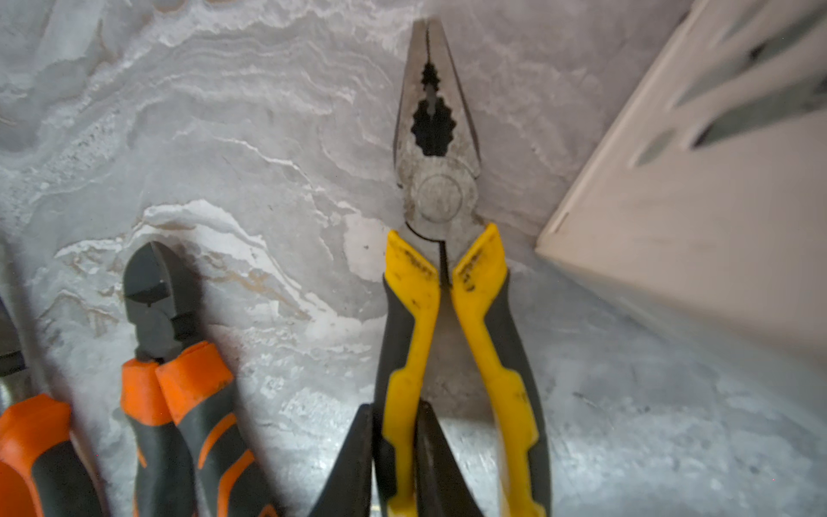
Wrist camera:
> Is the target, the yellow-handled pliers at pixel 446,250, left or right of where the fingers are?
Right.
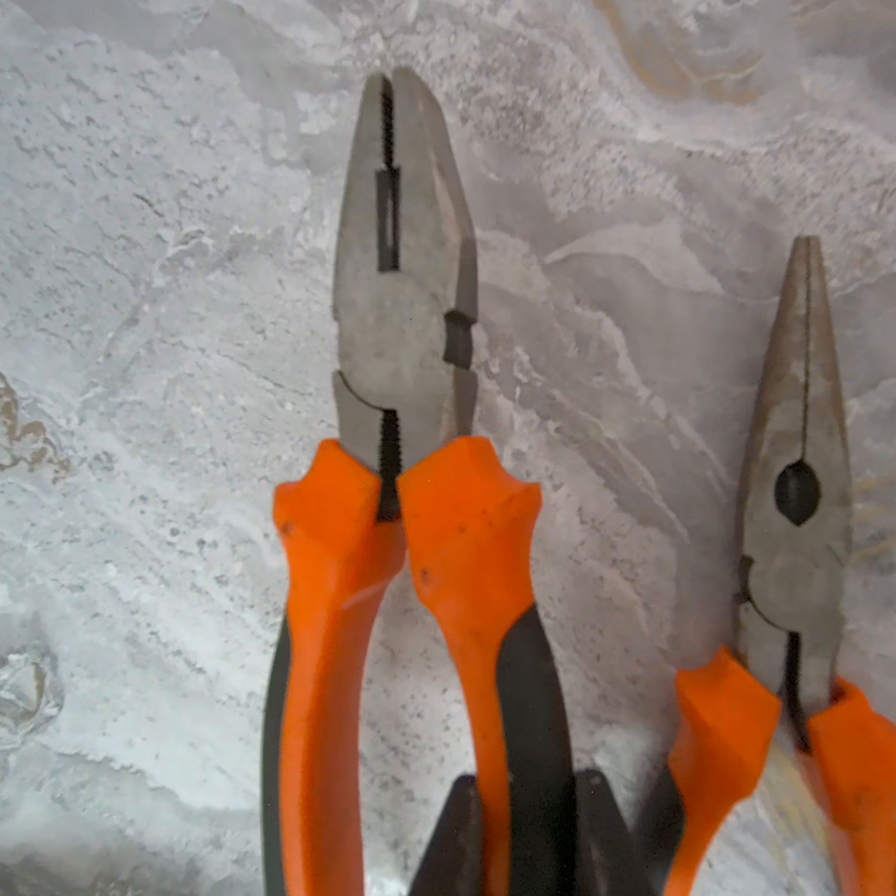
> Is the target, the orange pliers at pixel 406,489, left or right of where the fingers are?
Left.
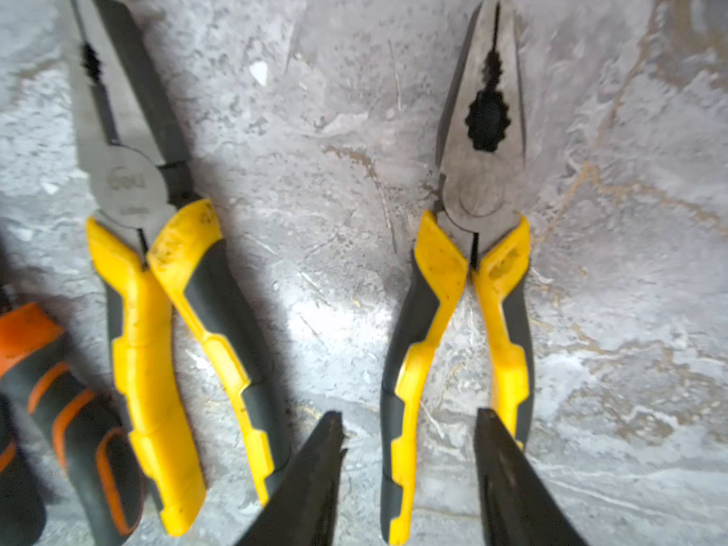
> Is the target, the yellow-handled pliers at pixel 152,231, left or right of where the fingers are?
Left.
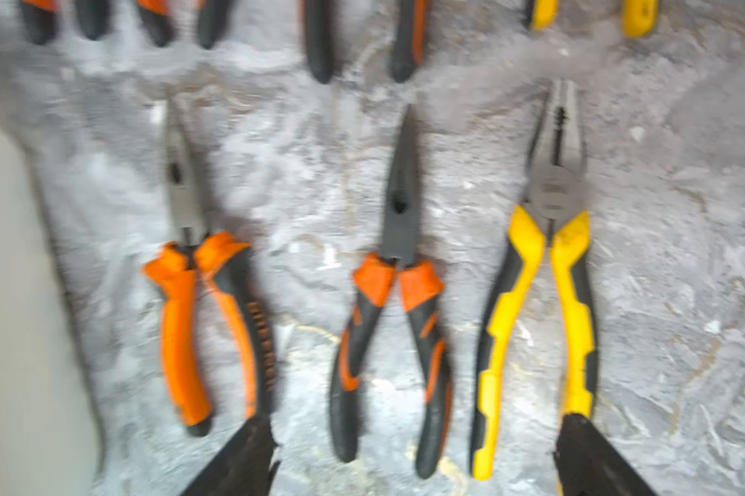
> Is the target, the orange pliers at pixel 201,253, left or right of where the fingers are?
Left.
